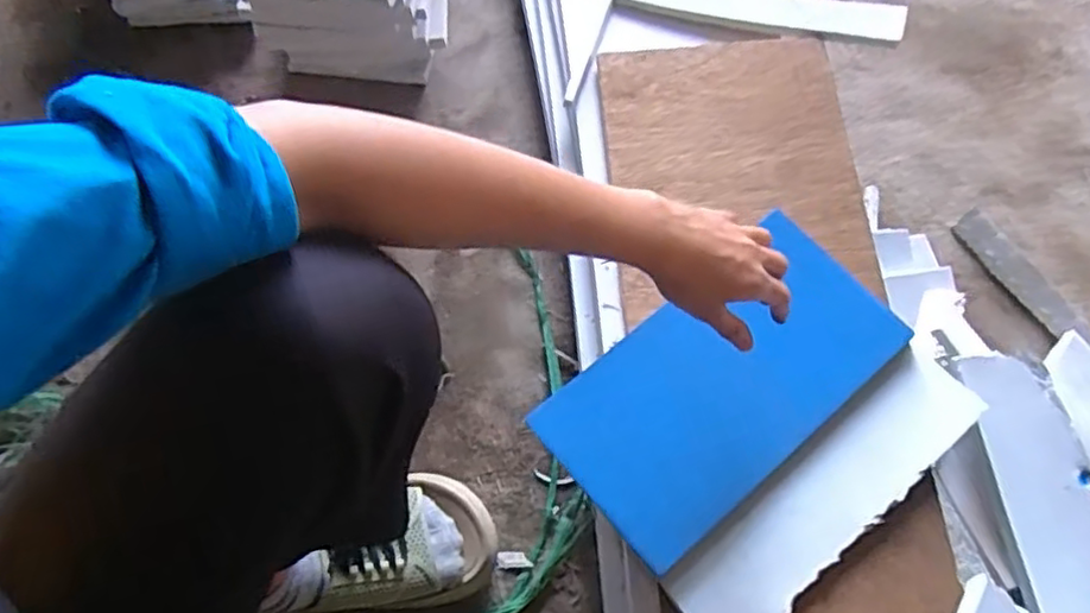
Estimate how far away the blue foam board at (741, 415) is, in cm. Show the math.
Edges: (593, 499), (845, 269)
Real span ≈ 26.6 cm
Span in pixels = sqrt((845 - 593)^2 + (499 - 269)^2) = 341 px
Focal length ≈ 750 px
Depth = focal length * real span / span in pixels = 750 * 26.6 / 341 = 58.5 cm
